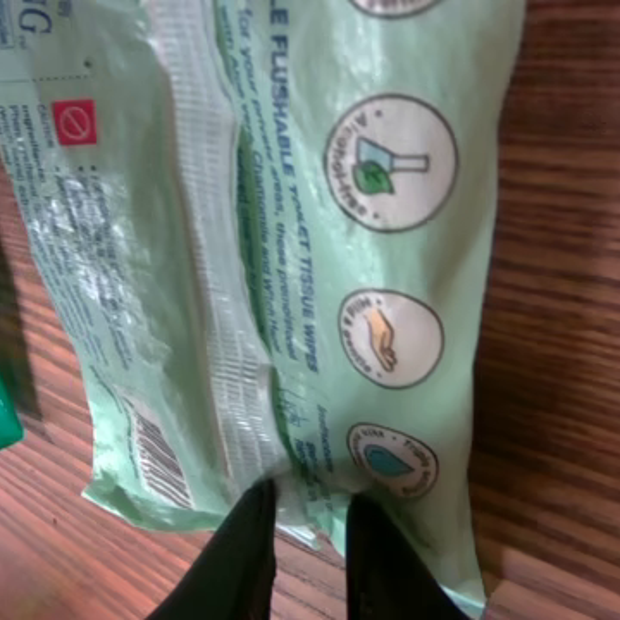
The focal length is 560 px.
Assuming the axes x right, y down, z forward, what is the location of the small barcode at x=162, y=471 in m relative to the camera?
(-0.031, 0.034, 0.117)
